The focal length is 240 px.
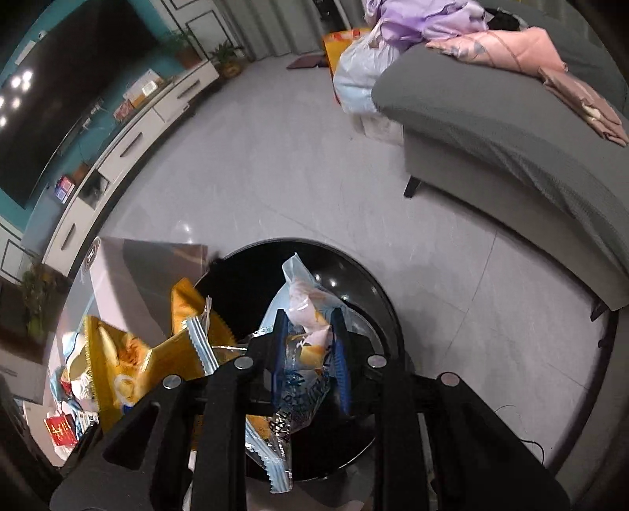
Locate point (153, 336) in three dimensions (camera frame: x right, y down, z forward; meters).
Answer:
(-0.231, 0.118, 0.285)

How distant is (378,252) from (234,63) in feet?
7.190

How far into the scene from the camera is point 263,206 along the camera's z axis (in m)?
0.827

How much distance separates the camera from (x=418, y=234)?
621mm

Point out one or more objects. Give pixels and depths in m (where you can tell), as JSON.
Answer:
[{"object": "open black bin", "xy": [377, 291], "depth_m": 0.176}, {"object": "clear plastic snack wrapper", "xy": [303, 338]}, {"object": "grey sofa", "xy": [511, 130]}]

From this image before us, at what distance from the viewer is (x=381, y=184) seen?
0.727 m

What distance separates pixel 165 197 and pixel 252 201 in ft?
2.067

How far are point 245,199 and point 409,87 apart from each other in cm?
69.1

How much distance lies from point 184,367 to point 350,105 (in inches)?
32.54

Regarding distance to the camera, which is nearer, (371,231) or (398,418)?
(398,418)

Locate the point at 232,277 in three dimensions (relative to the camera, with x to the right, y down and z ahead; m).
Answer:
(-0.083, 0.023, 0.245)

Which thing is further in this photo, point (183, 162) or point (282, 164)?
point (183, 162)

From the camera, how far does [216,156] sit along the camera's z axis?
43.19 inches

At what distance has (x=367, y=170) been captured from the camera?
0.766 meters

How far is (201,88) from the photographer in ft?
4.724

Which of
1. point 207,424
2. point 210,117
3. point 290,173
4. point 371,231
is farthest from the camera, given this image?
point 210,117

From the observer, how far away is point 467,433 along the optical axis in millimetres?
41

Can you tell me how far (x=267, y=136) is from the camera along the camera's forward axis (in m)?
1.027
